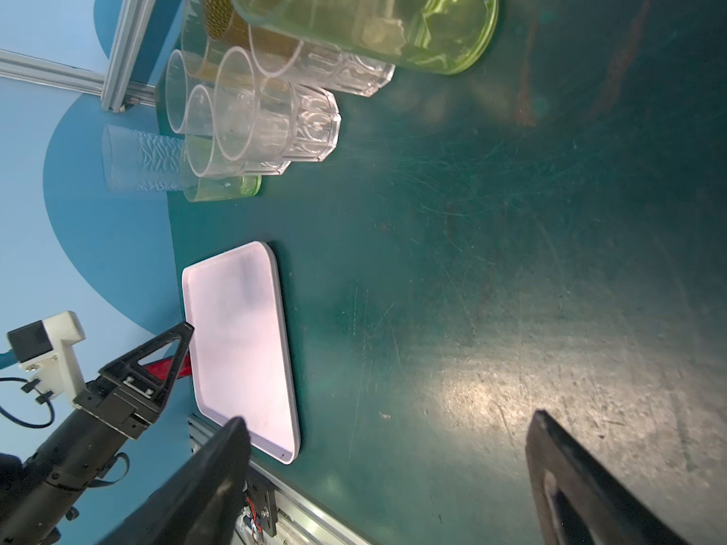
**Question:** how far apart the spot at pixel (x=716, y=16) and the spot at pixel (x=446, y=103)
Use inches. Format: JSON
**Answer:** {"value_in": 5.3}

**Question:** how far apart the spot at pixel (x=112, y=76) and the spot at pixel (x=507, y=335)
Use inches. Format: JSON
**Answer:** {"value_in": 32.1}

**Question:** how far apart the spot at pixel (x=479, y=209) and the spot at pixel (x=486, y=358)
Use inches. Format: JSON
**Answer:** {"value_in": 3.8}

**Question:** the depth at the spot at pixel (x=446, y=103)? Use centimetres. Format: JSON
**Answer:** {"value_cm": 21.9}

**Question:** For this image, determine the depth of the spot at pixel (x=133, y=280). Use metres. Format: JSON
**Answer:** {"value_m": 0.733}

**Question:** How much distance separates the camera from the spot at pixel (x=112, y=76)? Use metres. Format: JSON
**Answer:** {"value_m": 0.622}

